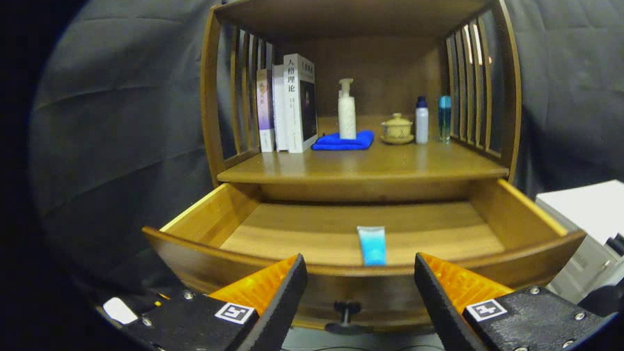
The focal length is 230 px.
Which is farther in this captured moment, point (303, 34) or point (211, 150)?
point (303, 34)

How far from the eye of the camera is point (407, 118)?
1.976ft

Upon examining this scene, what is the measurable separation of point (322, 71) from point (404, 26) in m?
0.282

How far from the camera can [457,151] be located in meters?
0.420

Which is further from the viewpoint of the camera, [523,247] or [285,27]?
[285,27]

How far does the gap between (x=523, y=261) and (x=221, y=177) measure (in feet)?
1.487

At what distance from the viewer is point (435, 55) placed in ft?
1.649

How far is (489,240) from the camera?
277mm

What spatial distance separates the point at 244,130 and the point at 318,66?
0.316 metres

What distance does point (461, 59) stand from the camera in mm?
402

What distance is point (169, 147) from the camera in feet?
2.668

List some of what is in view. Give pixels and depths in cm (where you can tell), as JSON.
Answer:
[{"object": "white pump bottle", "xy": [347, 109], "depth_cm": 53.9}, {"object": "tall blue bottle", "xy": [444, 118], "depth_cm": 49.1}, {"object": "white box", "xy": [609, 215]}, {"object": "folded blue cloth", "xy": [342, 142], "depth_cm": 53.0}, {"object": "countertop", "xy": [393, 166], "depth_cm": 37.3}, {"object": "dark knob", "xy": [345, 312], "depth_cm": 16.4}]

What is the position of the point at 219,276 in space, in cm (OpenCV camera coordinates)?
(-10.3, 12.1, 20.7)

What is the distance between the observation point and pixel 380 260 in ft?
0.953

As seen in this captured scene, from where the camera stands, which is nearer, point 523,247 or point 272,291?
point 272,291

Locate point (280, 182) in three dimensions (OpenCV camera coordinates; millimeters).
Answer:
(-53, 14, 379)

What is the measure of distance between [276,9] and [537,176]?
4.350 ft

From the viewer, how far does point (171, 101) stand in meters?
0.789
